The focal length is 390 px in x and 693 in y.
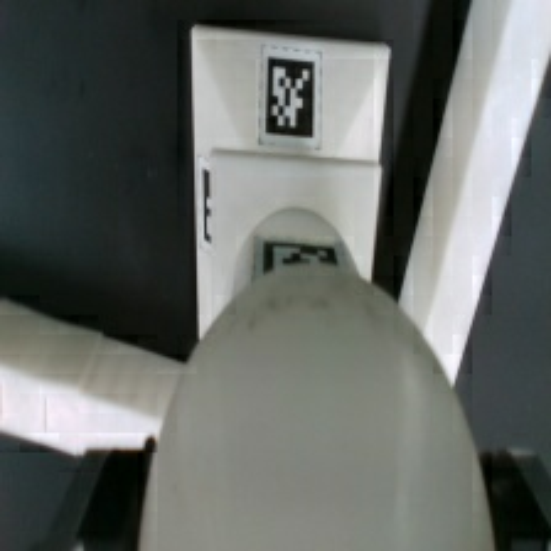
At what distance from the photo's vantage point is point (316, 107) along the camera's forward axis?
0.164 meters

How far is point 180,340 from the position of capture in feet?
0.679

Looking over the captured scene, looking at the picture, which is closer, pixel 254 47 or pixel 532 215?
pixel 254 47

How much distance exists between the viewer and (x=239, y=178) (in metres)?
0.151

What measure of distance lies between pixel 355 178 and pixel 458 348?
0.232ft

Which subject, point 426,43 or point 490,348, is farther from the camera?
point 490,348

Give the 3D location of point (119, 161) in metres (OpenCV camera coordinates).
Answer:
(-0.076, -0.029, 0.184)

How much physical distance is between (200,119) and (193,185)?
2.3 cm

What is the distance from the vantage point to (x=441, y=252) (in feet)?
0.557

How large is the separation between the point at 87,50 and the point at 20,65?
0.030 metres

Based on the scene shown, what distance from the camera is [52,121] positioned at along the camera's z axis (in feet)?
0.589

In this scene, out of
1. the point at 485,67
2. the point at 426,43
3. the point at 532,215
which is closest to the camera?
the point at 485,67

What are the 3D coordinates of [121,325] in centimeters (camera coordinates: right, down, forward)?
(-8.2, 1.6, 20.4)

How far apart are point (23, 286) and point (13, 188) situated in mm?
29

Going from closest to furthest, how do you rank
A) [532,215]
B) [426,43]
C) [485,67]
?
[485,67] → [426,43] → [532,215]

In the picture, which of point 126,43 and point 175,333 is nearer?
point 126,43

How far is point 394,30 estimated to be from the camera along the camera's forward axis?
6.91 inches

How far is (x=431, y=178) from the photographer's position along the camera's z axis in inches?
7.21

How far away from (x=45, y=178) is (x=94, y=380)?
0.193ft

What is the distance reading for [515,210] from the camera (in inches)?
7.79

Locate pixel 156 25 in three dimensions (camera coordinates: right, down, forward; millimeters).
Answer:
(-54, -61, 171)

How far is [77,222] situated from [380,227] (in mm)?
150

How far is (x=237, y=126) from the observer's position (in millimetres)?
170
